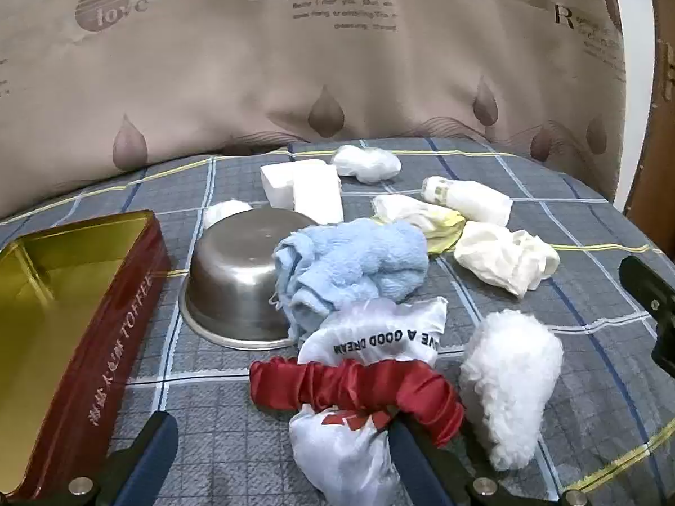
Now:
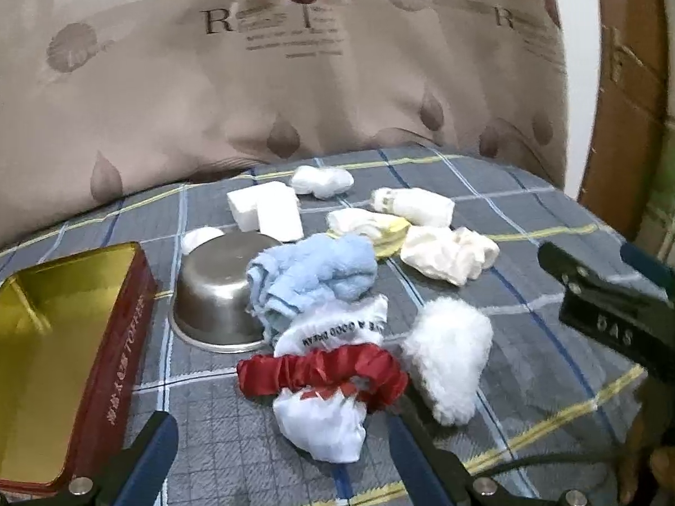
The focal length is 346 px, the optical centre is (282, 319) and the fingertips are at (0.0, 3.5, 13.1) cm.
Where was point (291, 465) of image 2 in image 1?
[307, 501]
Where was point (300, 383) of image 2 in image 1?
[325, 401]
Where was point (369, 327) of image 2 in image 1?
[421, 340]
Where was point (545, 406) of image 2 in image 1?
[604, 452]
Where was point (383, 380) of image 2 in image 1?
[435, 415]
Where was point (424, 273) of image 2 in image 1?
[480, 277]
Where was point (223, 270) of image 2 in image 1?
[247, 249]
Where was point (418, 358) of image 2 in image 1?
[483, 386]
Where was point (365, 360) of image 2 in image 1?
[412, 385]
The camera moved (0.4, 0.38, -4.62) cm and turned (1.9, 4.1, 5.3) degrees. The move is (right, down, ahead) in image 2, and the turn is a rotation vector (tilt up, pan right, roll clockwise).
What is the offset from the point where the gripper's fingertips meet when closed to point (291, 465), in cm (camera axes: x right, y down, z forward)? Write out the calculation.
Same point in image 1: (307, 501)
Lens distortion: too large to triangulate
Depth ~ 18.4 cm
Right of the camera ~ 0.5 cm
Down from the camera ~ 8.2 cm
From the fingertips = (right, down, depth) - fingertips = (0.5, 8.2, 18.4) - (0.0, 3.5, 13.1) = (0.5, 4.7, 5.3) cm
Between the fingers? no
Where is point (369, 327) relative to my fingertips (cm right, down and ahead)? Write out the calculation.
Same point in image 1: (421, 340)
Lens distortion: too large to triangulate
Depth ~ 17.6 cm
Right of the camera = (x - centre x) * depth / focal length = (369 - 282) * 17.6 / 346 = 4.4 cm
Down from the camera = (y - centre y) * depth / focal length = (327 - 319) * 17.6 / 346 = 0.4 cm
From the fingertips = (right, down, depth) - fingertips = (4.4, 0.4, 17.6) - (0.0, 3.5, 13.1) = (4.4, -3.1, 4.5) cm
Between the fingers? no
